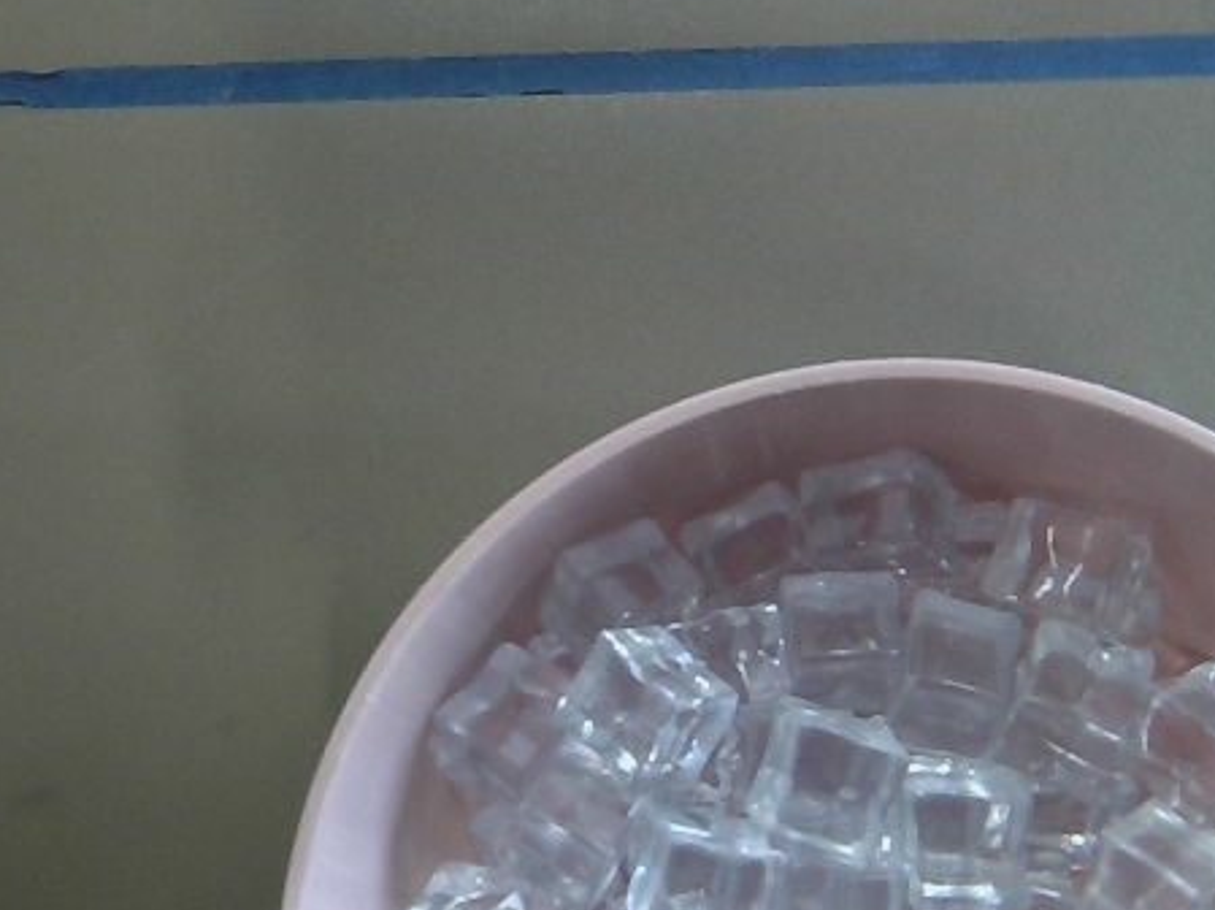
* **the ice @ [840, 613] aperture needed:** 2.2 cm
